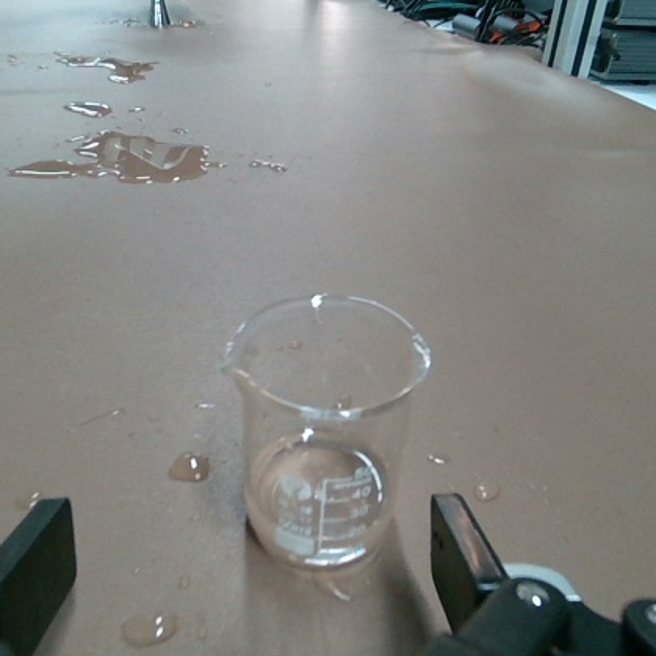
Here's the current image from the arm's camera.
Query: Fingertips to the cup located at <328, 367>, what's the distance?
Result: Looks like 9.1 cm.
